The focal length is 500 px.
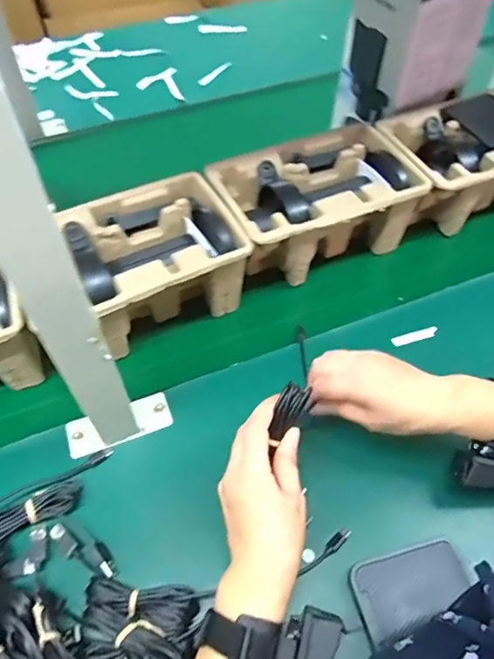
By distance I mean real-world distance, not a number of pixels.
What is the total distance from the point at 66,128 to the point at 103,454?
0.571m

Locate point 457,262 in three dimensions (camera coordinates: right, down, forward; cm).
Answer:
(28.5, -9.0, 67.4)

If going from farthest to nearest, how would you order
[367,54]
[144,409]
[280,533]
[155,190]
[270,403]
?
[367,54], [155,190], [144,409], [270,403], [280,533]

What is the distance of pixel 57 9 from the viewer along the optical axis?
6.623 feet

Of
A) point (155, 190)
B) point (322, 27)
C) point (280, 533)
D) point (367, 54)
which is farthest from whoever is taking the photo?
point (322, 27)

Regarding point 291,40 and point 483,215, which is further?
point 291,40

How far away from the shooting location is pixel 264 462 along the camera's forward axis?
380mm

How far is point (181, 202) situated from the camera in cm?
54.9

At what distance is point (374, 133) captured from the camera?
0.621 meters

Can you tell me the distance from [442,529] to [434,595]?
0.304ft

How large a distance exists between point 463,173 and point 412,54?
0.589 feet

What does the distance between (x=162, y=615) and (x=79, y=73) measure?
2.862 feet

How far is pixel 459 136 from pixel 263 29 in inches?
23.25

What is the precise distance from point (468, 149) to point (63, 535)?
0.613 metres

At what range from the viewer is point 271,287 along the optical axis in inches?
24.45

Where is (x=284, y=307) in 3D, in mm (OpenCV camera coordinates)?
(46, -28, 624)

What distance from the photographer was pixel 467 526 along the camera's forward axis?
501 millimetres

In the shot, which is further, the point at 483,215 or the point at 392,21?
the point at 483,215

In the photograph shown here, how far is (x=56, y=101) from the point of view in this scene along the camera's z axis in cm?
83.0

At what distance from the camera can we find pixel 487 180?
1.856ft

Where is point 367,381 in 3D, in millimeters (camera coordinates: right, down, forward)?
(106, 46, 437)

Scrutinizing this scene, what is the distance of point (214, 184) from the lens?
571 mm

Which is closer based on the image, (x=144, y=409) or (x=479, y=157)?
(x=144, y=409)
